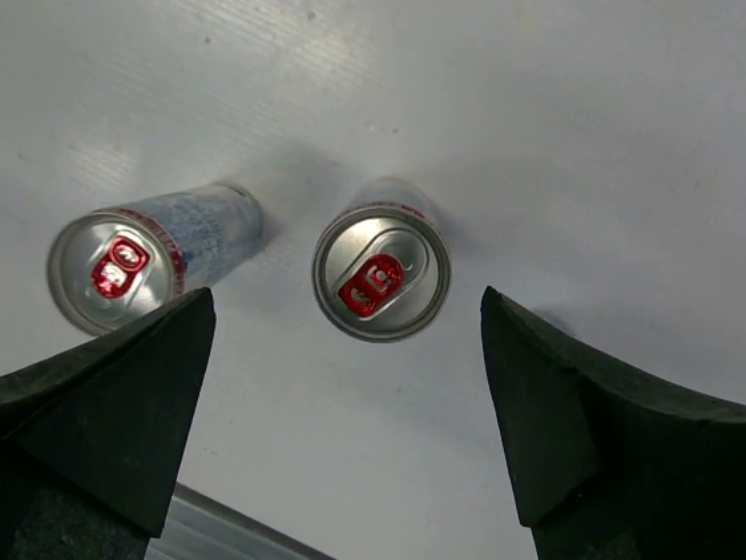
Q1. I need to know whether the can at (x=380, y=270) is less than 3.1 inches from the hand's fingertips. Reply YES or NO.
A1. YES

